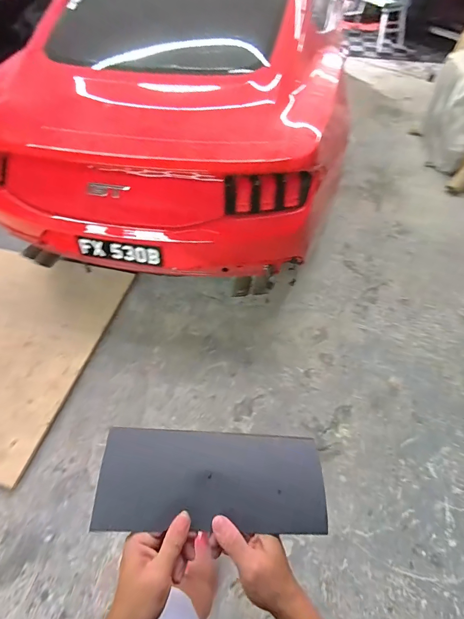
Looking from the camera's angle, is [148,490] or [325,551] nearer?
[148,490]

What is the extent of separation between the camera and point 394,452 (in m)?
1.504

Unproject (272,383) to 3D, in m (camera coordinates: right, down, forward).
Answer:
(0.209, 0.387, 1.695)

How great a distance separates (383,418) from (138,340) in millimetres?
1310

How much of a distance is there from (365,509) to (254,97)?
1765 mm

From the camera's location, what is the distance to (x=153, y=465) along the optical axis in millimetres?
399

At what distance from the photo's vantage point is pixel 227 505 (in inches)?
15.17

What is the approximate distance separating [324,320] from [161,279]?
995 millimetres

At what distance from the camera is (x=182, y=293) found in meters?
1.973

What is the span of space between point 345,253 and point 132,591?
2.143 meters

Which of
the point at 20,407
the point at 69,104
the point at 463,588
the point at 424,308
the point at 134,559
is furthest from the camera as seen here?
the point at 424,308

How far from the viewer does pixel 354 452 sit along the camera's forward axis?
1.467 metres

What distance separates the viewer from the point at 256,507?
390 mm

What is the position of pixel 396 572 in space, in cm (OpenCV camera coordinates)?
(61.2, 98.0, 121.1)

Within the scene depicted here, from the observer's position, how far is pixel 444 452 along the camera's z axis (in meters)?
1.535

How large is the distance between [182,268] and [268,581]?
1248mm

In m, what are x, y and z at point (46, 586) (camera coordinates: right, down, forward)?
(-0.678, 1.010, 1.187)

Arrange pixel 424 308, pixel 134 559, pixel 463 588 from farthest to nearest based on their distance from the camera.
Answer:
pixel 424 308, pixel 463 588, pixel 134 559

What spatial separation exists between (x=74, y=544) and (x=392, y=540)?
123.4 centimetres

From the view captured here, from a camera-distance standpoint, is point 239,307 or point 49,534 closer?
point 49,534

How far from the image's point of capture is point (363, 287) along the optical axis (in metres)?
2.116

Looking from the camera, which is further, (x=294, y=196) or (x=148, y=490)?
(x=294, y=196)

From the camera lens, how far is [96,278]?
200.1cm
